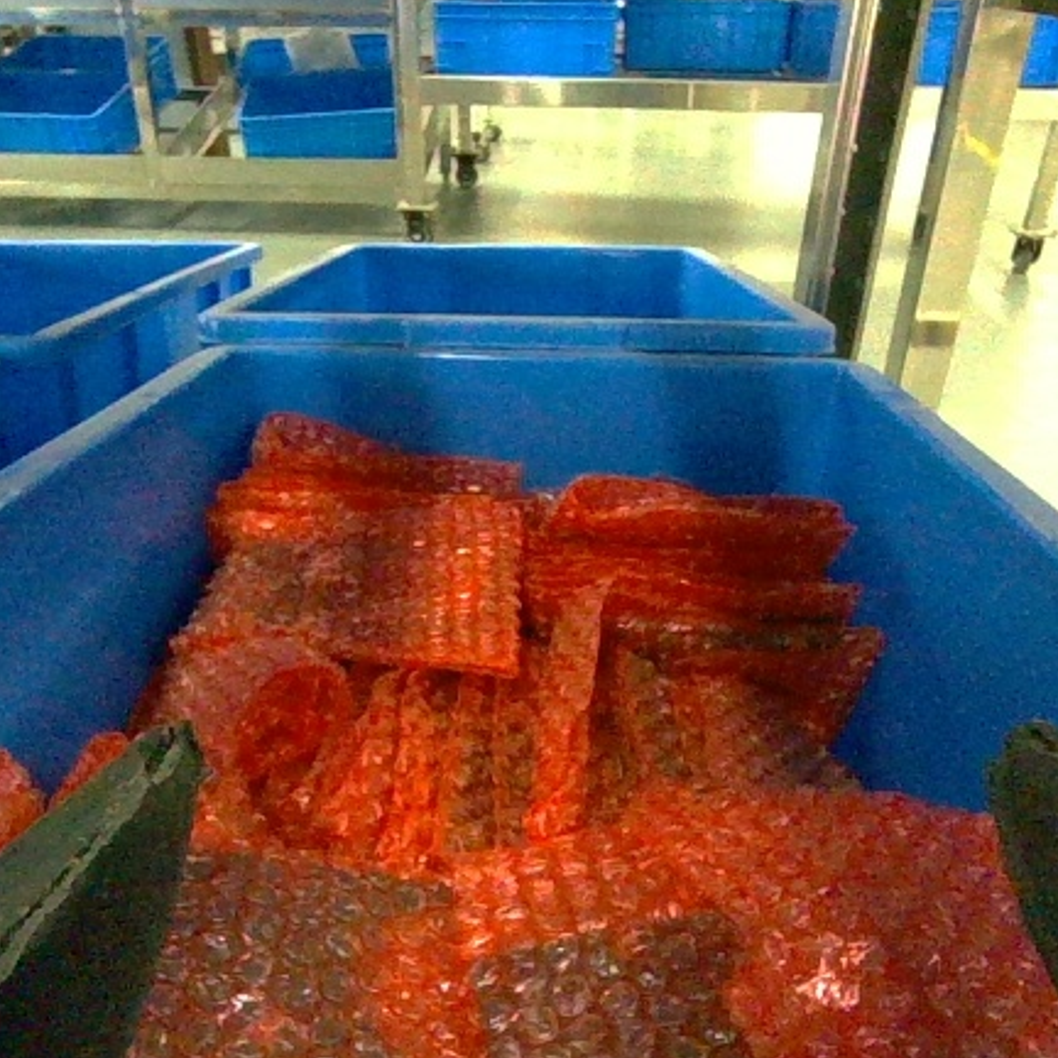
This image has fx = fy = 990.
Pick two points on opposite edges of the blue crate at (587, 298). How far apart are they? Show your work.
Physical span ≈ 34.9 cm
Opposite edges: (246, 292), (792, 302)
Span in pixels = √((792 − 246)² + (302 − 292)²) = 546 px
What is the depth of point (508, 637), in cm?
37.8
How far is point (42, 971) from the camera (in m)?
0.070
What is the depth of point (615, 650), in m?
0.408
